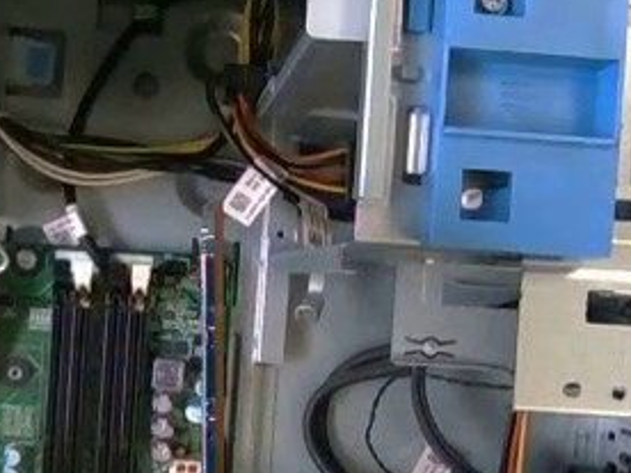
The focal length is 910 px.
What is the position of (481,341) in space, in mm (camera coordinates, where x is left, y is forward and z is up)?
(-54, 312, -35)

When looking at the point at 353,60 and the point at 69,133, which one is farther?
the point at 69,133

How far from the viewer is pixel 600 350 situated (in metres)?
0.21

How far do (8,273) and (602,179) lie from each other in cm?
21.5

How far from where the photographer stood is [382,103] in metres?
0.20

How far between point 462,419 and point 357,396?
0.137 feet

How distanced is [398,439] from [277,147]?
0.416ft

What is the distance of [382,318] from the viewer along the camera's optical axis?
365 mm

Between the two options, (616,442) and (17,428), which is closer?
(17,428)

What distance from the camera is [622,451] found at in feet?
1.18

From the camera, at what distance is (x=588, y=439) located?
379mm

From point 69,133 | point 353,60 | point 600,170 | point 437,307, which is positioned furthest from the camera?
point 69,133

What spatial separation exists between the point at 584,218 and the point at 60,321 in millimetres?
195

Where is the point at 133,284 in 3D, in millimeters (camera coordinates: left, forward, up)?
(65, 319, -17)

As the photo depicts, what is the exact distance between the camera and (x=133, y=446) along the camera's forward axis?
32.5 cm

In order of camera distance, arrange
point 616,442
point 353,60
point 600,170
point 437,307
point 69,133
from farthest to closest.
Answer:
point 616,442, point 69,133, point 437,307, point 353,60, point 600,170

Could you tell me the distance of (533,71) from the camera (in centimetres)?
20.8

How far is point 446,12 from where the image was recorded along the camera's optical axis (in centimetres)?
19.8

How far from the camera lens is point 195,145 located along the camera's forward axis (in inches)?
13.32

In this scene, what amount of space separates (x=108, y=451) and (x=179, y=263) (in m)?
0.07

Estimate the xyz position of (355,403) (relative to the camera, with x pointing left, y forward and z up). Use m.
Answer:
(-0.015, 0.363, -0.066)

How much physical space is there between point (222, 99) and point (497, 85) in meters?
0.12
